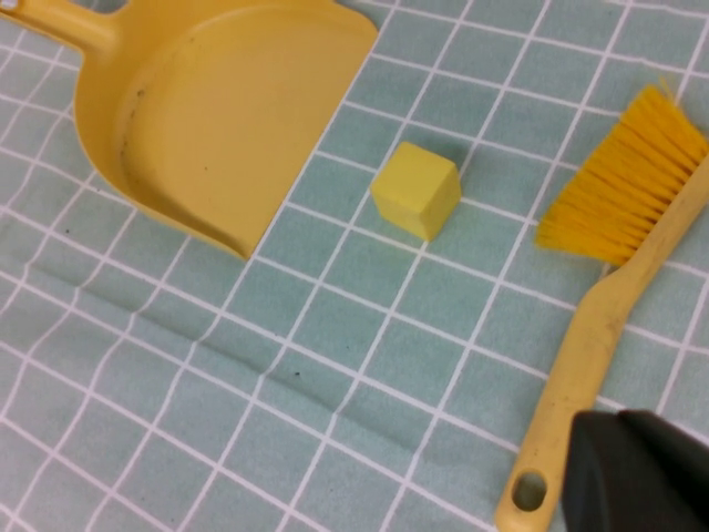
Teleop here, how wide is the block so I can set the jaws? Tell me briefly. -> Probably around 4.7 centimetres.
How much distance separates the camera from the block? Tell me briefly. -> I'd say 35.2 centimetres.
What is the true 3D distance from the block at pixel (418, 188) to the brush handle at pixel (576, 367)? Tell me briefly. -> ~11.9 centimetres
